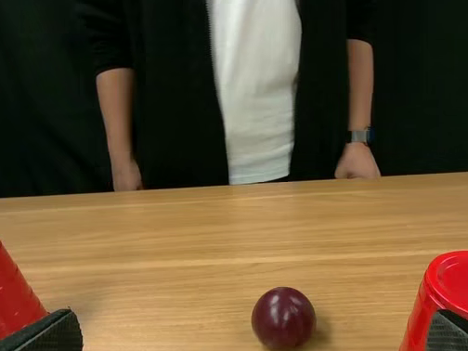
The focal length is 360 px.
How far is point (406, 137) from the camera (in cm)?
82.6
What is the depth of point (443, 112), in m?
0.800
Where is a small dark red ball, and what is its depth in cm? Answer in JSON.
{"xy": [283, 315], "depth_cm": 28.7}
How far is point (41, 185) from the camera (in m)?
0.823
